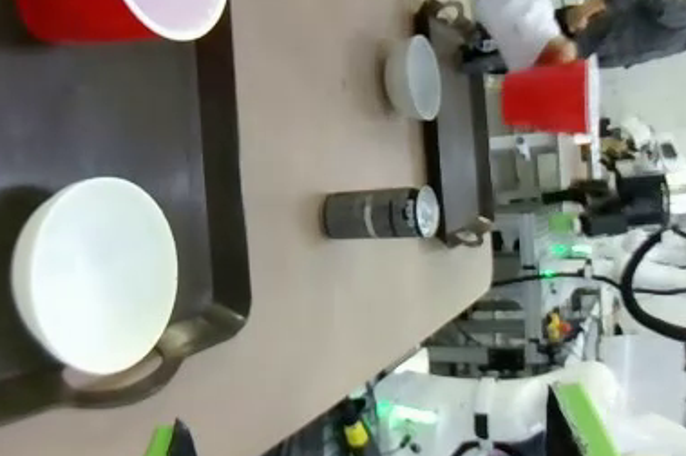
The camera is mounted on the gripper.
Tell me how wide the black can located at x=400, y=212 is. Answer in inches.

approximately 1.9 in

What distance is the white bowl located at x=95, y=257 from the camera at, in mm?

approximately 373 mm

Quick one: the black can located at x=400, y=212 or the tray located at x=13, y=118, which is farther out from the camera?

the black can

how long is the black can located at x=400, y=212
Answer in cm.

approximately 12.4 cm

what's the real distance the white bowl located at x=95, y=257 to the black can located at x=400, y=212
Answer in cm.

approximately 35.5 cm

